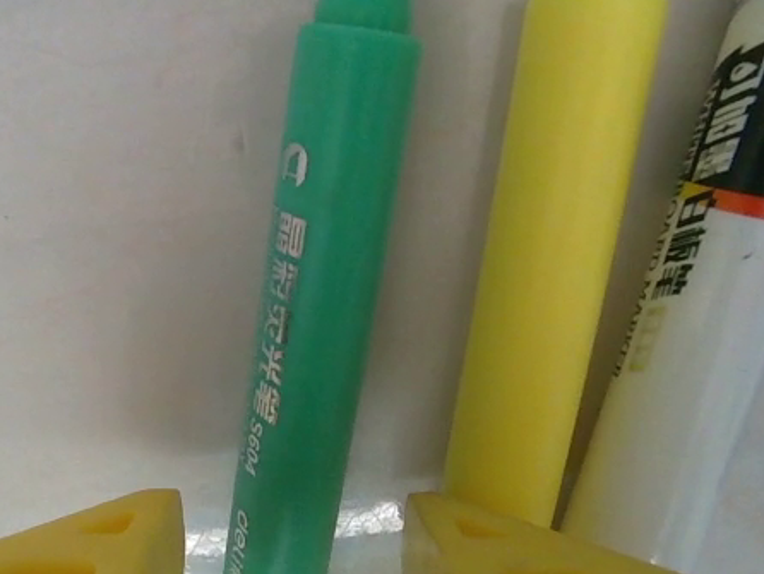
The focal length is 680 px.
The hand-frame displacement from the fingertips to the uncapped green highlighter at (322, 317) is 3 millimetres right, 32 millimetres up and 2 millimetres forward.
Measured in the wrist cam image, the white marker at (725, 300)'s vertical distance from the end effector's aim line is 36 millimetres up.
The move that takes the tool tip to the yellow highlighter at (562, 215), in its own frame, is 30 millimetres right, 45 millimetres up and 2 millimetres forward.
